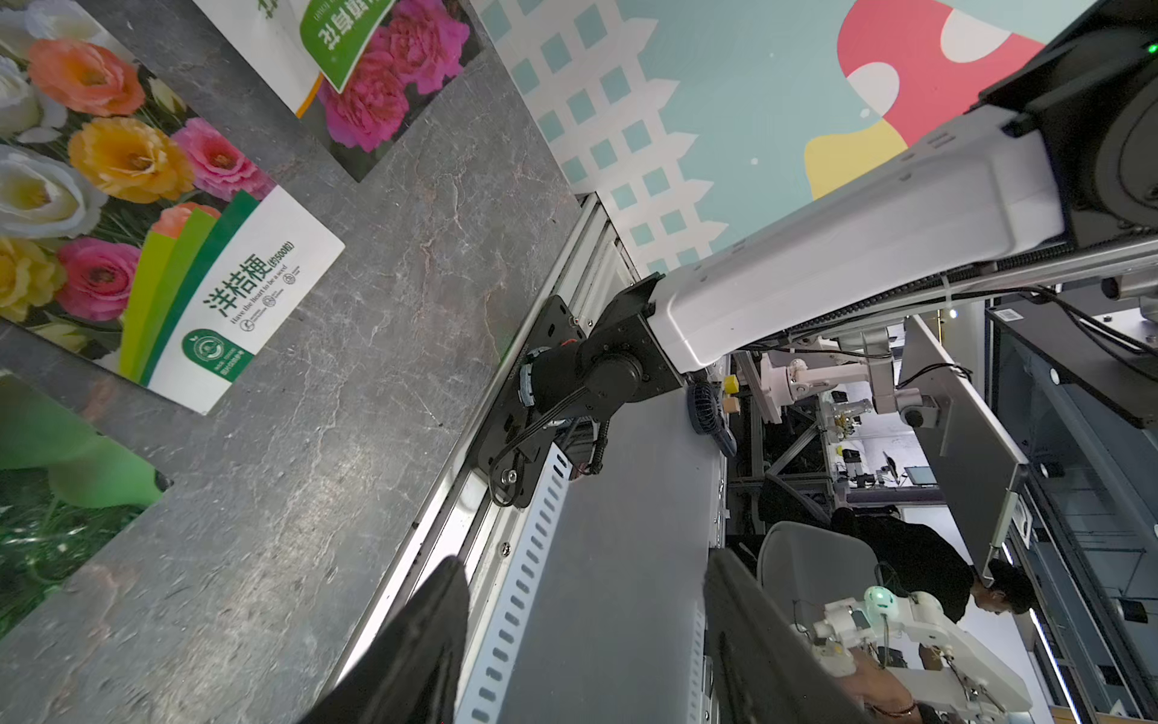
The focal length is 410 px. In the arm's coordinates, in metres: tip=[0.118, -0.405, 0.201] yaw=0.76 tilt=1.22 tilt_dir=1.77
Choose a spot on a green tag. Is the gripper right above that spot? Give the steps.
Green tag: at (211, 350)
Where the gripper would land: (257, 572)
Gap right in the picture ~ -0.047 m
Gap up in the picture ~ 0.090 m
Picture right, in the arm's axes = (cos(yaw), sin(yaw)) = (cos(0.76), sin(0.76)) = (0.725, 0.689)
Picture up, in the arm's axes = (-sin(yaw), cos(yaw)) = (-0.689, 0.725)
Move = gap right * picture right + gap up * picture up = -0.047 * (0.725, 0.689) + 0.090 * (-0.689, 0.725) = (-0.096, 0.033) m
Target = tip + move = (0.118, -0.405) + (-0.096, 0.033) = (0.022, -0.372) m
Length of the move = sqrt((-0.096)**2 + 0.033**2) = 0.102 m
Lined up (within 0.02 m)? 0.102 >= 0.02, so no
